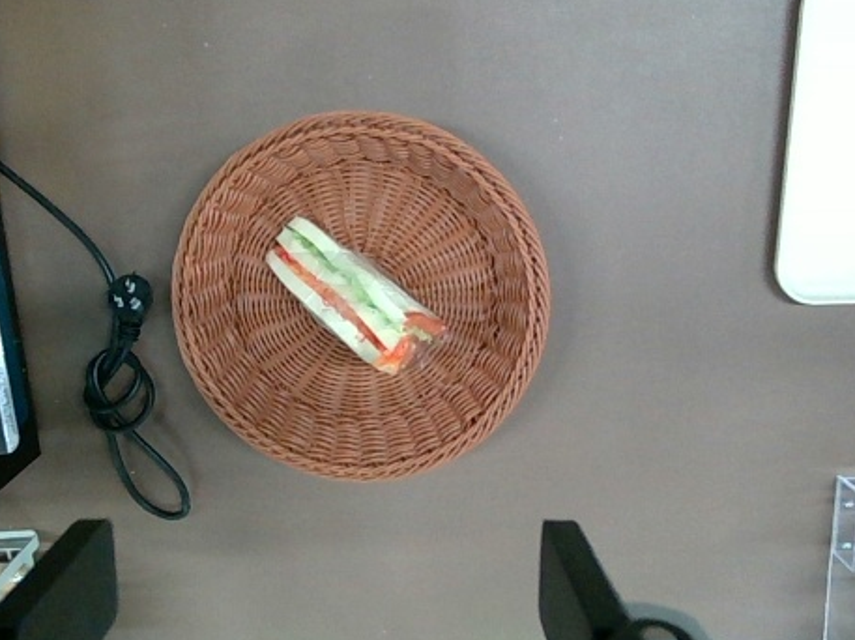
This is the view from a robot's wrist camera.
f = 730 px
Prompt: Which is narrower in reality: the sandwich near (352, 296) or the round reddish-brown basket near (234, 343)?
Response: The sandwich.

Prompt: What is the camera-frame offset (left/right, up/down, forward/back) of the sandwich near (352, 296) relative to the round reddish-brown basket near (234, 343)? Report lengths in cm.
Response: 10.4 centimetres right, 3.9 centimetres up, 9.3 centimetres back.

